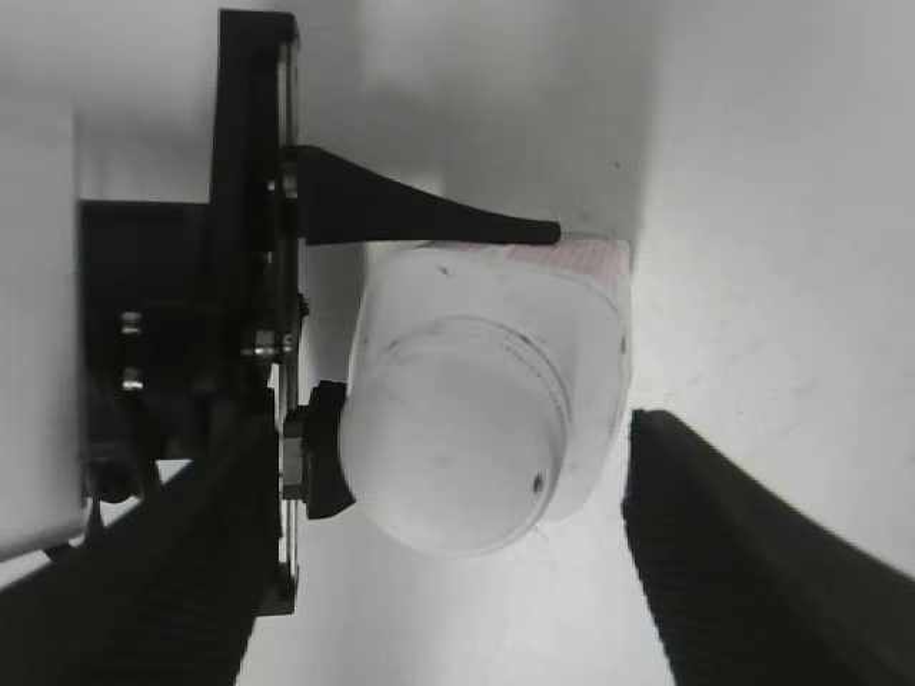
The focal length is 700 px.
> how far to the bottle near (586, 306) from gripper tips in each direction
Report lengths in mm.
right 26 / up 20 / forward 22
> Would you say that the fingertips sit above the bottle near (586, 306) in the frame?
no
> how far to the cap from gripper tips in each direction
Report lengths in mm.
right 1 / up 8 / back 3
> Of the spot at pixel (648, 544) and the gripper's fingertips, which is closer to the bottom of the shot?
the spot at pixel (648, 544)
